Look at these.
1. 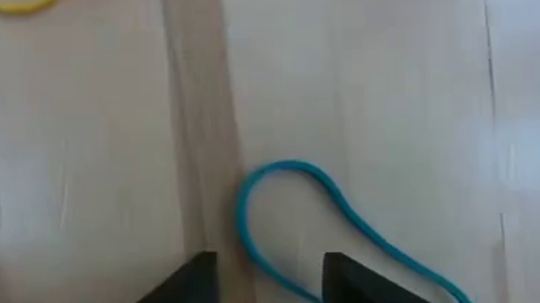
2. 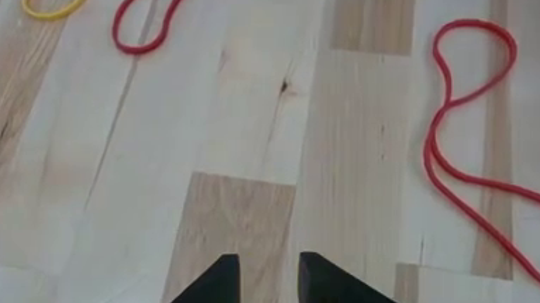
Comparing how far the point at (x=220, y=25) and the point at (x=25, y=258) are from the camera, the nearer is the point at (x=25, y=258).
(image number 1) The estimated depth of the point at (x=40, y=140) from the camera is 10cm.
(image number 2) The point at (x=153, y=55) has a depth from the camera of 23cm.
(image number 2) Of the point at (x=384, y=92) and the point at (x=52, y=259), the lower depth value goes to the point at (x=52, y=259).
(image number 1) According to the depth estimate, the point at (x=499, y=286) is 12cm from the camera.
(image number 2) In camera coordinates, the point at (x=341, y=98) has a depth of 22cm.
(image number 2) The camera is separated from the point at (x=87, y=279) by 18cm.
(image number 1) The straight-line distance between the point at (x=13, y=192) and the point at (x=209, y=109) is 5cm.
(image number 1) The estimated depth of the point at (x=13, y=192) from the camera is 9cm.
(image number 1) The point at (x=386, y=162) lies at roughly 12cm from the camera.
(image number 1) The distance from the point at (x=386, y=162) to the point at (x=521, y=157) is 4cm.
